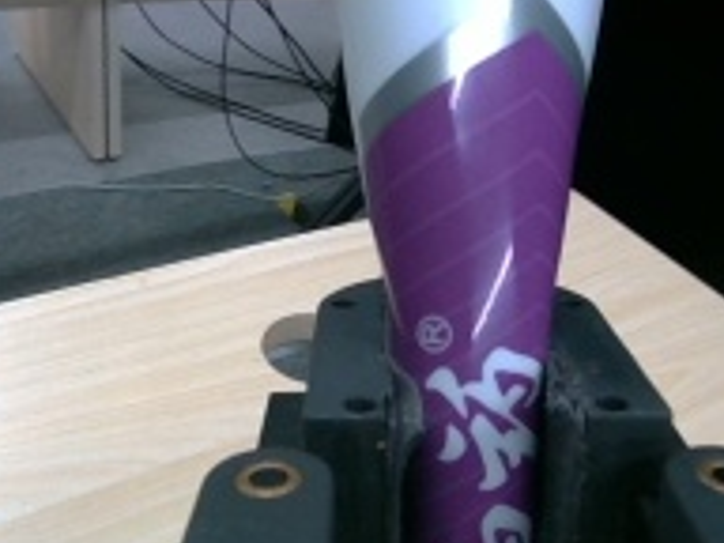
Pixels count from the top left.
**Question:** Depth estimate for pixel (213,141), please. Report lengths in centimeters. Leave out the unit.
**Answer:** 187.3

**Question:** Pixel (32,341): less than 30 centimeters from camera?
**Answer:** Nope

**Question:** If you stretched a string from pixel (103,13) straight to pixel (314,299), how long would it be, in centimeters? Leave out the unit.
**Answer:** 128.2

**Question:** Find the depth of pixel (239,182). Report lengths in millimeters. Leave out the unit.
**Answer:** 1754

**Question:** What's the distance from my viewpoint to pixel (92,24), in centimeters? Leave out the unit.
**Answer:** 155.2

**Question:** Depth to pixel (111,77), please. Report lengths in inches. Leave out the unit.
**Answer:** 63.8

